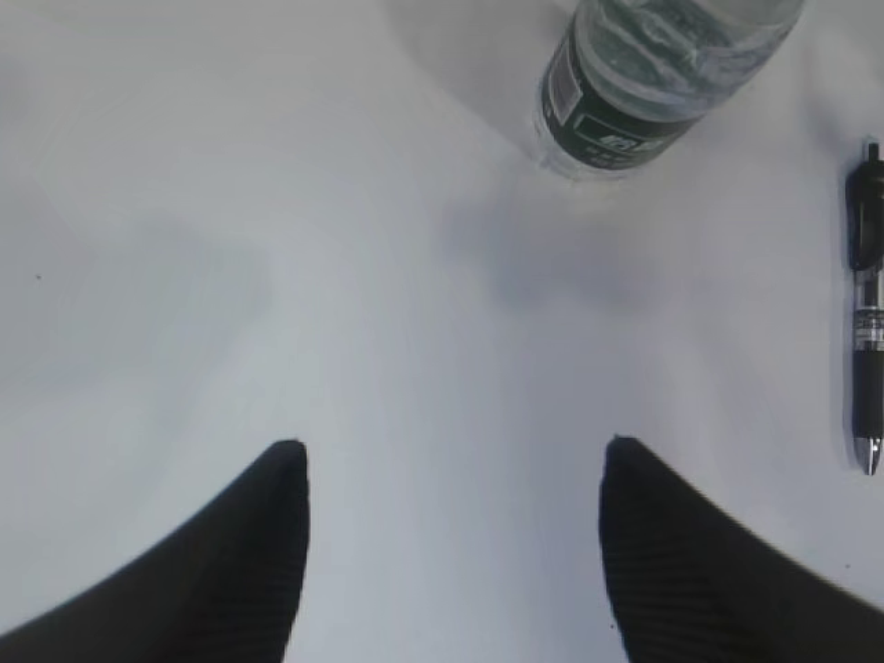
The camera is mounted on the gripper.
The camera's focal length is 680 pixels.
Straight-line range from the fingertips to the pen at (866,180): 26.2 cm.
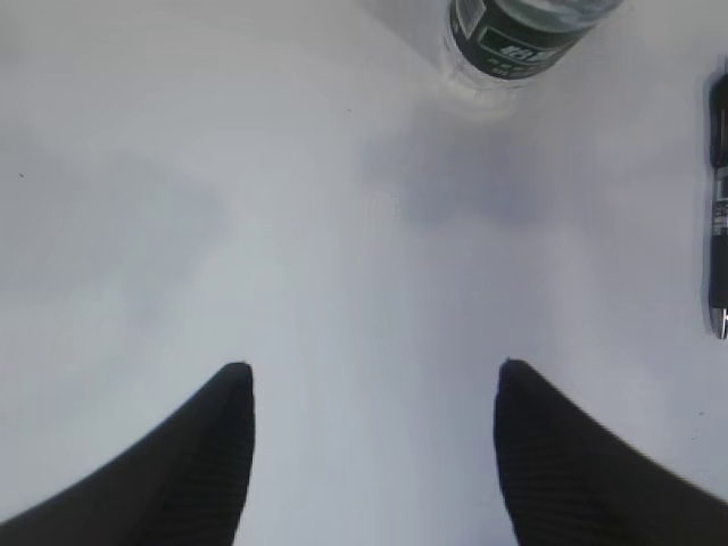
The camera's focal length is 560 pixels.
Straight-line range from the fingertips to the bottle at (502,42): 15.9 cm.
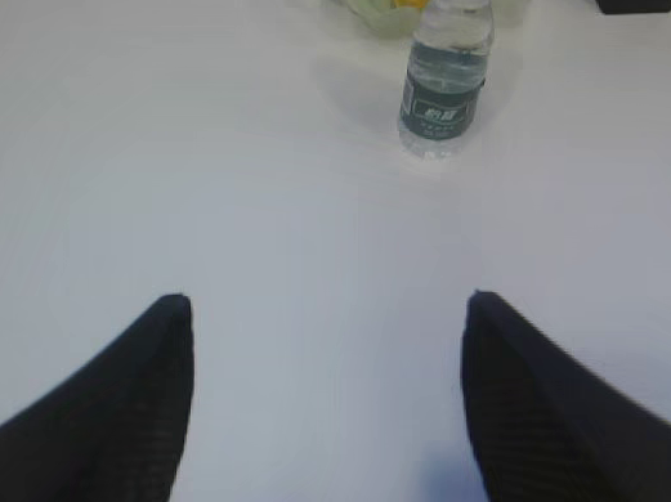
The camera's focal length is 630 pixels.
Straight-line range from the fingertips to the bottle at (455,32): 33.8 cm.
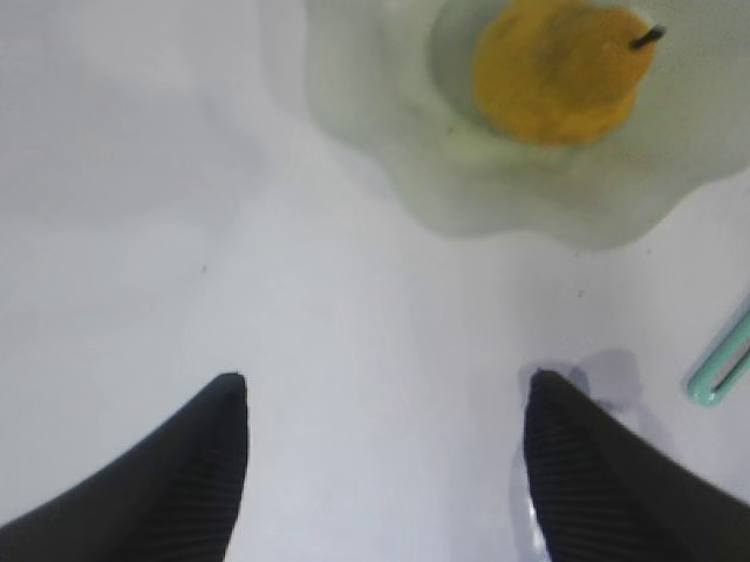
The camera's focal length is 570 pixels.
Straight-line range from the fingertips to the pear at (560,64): 17.9 cm.
